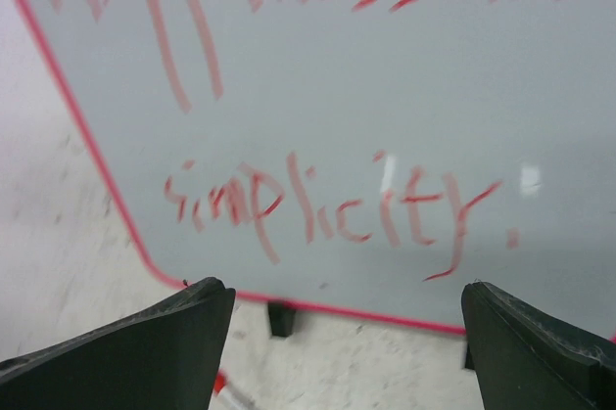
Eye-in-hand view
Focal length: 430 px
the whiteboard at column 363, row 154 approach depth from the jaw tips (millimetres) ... 97
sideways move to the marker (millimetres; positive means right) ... -88
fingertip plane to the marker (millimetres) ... 31
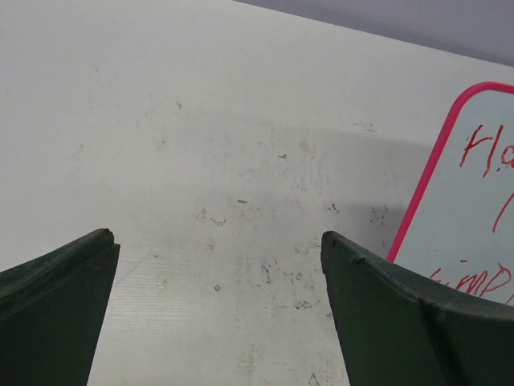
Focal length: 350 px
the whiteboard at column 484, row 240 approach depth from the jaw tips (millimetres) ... 100
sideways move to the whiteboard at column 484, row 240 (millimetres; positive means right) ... +253
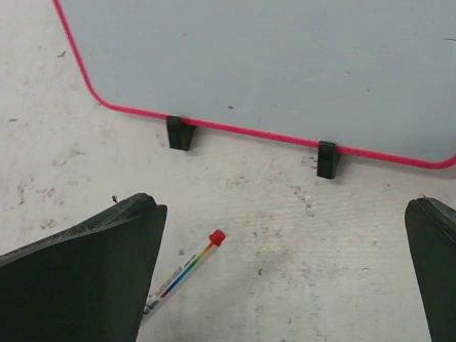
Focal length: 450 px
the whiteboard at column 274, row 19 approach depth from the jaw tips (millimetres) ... 181
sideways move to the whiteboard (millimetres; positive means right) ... -8
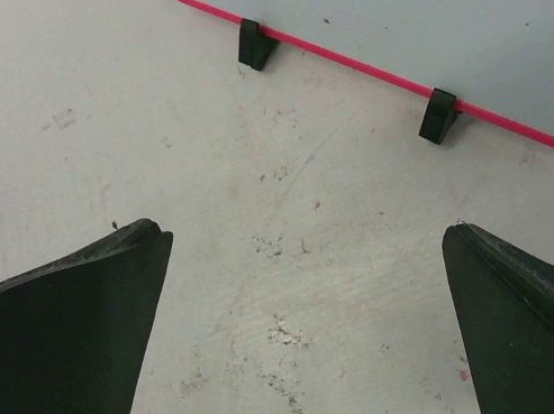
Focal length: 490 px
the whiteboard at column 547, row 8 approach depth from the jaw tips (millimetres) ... 115
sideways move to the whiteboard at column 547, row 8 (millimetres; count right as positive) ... +109
